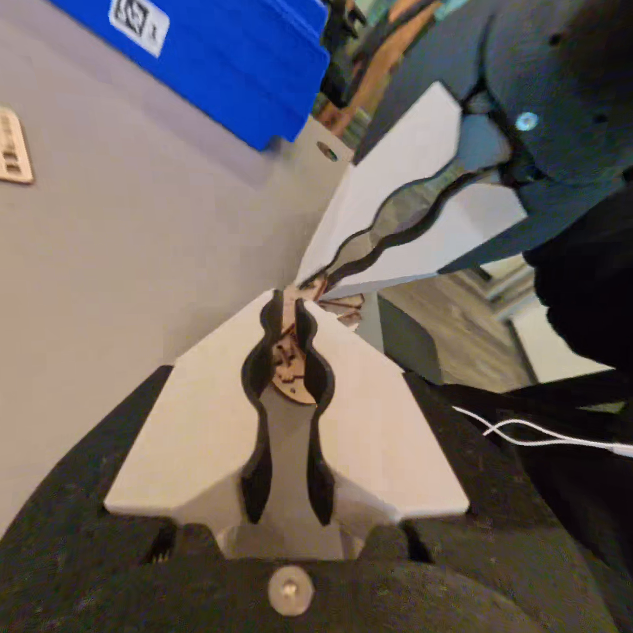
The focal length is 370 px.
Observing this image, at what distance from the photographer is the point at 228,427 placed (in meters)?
0.08

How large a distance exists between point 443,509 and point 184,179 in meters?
0.27

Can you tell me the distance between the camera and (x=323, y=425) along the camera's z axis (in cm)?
7.9

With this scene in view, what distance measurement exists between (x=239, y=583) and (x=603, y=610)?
0.05m

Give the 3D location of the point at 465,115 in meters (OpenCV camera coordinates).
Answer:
(0.059, -0.080, 0.159)

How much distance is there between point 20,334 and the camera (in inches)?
5.65

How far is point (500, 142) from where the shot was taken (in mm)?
161

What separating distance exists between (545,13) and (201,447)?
166mm

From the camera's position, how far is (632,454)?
20.9cm

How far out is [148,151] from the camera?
26.3 centimetres

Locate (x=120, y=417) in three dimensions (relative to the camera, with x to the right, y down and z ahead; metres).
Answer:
(-0.043, 0.022, 0.078)

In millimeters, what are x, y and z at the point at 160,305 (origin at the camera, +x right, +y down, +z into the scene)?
(-84, -5, 195)

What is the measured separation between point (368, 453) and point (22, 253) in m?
0.18

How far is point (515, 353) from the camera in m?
2.84

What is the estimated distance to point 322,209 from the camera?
391 millimetres

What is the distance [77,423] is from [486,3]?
20.8 centimetres

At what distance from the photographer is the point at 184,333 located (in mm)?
195

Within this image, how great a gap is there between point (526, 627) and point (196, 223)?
253mm
